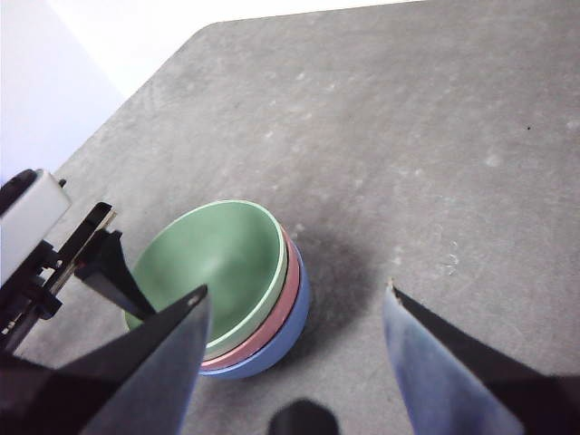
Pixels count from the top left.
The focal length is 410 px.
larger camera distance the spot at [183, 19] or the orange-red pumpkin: not found
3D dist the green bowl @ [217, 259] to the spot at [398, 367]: 333 mm
